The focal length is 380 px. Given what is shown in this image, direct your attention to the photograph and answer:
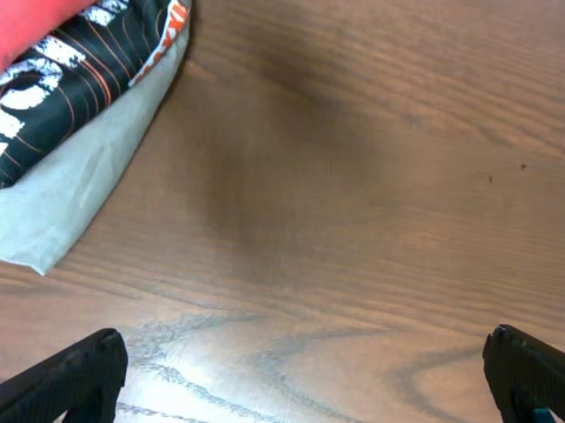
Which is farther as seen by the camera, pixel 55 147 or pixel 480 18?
pixel 480 18

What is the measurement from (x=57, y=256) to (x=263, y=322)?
153mm

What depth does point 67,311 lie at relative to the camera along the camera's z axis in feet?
0.924

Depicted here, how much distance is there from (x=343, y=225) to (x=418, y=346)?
119mm

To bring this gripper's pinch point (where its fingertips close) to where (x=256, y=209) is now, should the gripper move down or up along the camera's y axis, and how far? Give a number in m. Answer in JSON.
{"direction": "up", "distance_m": 0.035}

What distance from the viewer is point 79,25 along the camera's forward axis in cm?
24.9

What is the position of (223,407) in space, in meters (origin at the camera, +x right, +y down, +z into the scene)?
(-0.044, 0.146, 0.286)

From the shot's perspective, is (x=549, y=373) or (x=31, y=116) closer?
(x=549, y=373)

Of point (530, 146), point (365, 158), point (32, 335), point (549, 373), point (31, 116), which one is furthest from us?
point (530, 146)

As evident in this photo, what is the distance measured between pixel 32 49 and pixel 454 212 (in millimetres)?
336

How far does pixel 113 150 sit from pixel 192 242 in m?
0.086

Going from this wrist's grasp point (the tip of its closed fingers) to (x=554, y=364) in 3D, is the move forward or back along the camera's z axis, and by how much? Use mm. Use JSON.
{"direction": "back", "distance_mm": 27}

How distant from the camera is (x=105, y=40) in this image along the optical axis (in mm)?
251

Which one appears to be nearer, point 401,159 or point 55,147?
point 55,147

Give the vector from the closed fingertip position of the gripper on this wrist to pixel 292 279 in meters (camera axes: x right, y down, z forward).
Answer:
(0.003, 0.020, 0.211)

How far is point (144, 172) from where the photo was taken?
30.2 cm

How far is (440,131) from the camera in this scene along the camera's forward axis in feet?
1.119

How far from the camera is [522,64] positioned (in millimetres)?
362

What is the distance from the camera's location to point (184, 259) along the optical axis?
0.975 ft

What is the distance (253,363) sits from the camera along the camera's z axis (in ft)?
0.963

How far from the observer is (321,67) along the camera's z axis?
0.334 meters

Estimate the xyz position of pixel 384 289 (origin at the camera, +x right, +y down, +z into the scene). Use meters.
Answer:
(0.085, 0.065, 0.314)

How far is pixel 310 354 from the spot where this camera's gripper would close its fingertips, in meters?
0.220

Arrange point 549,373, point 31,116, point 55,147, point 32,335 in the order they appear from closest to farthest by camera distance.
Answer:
point 549,373
point 31,116
point 55,147
point 32,335

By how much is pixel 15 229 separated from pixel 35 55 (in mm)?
111

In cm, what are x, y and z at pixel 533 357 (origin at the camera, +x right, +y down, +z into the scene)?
(5.1, 3.0, 7.4)

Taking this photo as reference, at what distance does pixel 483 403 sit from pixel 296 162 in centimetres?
25.9
